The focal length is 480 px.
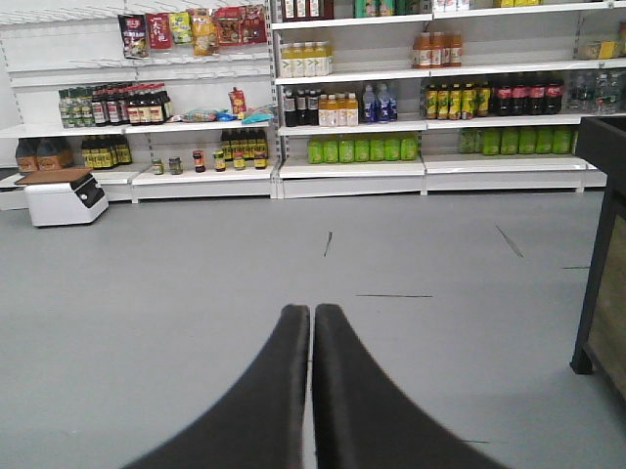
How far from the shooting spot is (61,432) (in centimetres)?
134.0

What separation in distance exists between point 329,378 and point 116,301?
6.798ft

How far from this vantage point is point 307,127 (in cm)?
296.0

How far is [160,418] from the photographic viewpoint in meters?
1.364

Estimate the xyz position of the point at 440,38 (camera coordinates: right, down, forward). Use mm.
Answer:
(749, -1054, 2797)

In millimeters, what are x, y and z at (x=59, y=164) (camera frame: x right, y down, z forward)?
(-1675, -376, 3248)

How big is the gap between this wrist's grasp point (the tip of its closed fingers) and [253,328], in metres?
1.672

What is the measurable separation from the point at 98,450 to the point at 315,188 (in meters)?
1.982

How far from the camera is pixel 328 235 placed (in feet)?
8.084

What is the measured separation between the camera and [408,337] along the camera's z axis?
1.640m

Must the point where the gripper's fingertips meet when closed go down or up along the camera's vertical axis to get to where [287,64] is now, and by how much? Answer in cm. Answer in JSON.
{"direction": "up", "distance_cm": 93.9}

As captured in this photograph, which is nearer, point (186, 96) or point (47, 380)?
point (47, 380)

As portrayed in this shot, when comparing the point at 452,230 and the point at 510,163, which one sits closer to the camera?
the point at 452,230

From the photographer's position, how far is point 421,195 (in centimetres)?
292.4

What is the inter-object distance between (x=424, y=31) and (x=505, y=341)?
2054 millimetres

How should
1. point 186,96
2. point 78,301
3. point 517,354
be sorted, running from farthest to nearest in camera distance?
point 186,96 → point 78,301 → point 517,354

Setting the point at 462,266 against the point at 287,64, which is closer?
the point at 462,266

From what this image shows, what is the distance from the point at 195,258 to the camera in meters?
2.302

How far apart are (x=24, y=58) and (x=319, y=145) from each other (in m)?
2.045

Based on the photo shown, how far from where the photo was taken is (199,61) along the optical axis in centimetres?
311.2

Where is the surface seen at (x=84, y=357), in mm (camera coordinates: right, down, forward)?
(-762, 461, 1645)

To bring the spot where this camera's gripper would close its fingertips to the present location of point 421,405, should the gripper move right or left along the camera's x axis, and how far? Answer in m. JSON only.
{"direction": "right", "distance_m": 0.307}

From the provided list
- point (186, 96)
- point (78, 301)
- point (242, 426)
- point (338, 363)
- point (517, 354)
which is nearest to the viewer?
point (242, 426)

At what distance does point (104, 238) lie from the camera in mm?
2596

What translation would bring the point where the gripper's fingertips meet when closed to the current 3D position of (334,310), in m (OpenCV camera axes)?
(0.005, -0.009, -0.009)

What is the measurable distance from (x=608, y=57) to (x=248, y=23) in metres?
2.089

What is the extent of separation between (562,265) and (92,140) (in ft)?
9.572
